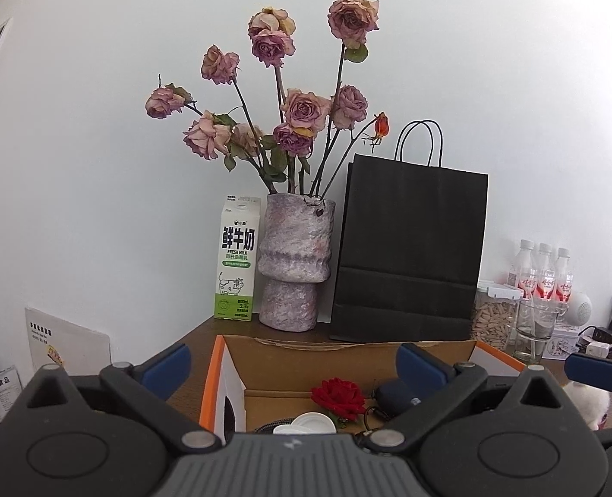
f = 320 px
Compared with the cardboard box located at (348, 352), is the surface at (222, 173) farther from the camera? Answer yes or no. yes
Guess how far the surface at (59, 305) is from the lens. 0.753 m
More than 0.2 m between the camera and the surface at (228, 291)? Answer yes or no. yes
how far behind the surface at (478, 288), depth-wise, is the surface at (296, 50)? 0.113 m
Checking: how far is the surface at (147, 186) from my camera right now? 0.695 m
